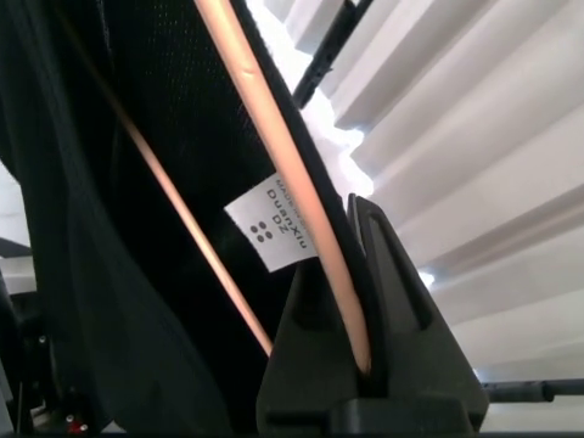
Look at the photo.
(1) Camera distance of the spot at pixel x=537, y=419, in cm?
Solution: 105.0 centimeters
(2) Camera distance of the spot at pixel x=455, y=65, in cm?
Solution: 105.4 centimeters
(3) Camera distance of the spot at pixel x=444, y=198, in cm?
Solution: 116.8 centimeters
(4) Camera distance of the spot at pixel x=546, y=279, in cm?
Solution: 97.0 centimeters
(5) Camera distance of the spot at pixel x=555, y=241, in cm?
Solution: 93.0 centimeters
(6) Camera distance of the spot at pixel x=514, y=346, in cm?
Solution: 108.9 centimeters
